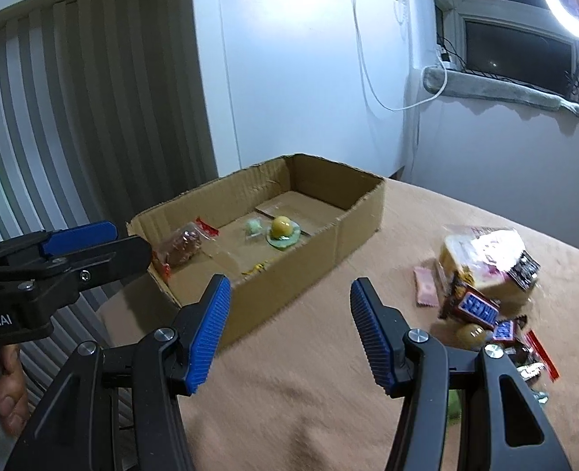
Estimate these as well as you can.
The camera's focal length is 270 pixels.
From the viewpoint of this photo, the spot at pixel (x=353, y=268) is 278 millimeters away.
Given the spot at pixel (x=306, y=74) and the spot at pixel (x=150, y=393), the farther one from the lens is the spot at pixel (x=306, y=74).
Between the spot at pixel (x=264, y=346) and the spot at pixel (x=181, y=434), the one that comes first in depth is the spot at pixel (x=181, y=434).
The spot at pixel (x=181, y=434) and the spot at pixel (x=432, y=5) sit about 1211 millimeters from each other.
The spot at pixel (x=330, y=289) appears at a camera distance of 258 millimeters.
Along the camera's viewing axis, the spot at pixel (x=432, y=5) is 636 millimeters out.
